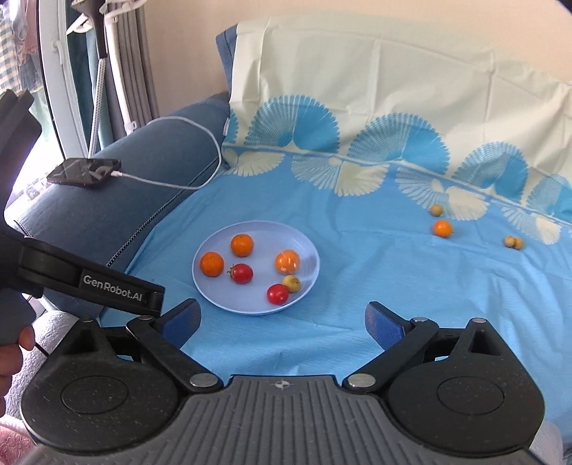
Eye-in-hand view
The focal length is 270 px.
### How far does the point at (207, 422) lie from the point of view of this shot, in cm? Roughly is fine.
4 cm

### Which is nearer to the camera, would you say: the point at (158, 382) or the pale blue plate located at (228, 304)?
the point at (158, 382)

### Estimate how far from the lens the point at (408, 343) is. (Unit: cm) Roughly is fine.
7 cm

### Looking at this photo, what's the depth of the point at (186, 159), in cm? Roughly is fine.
55 cm

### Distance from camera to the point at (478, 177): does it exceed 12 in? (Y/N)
Y

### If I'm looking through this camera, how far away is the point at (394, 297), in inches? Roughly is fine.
15 in

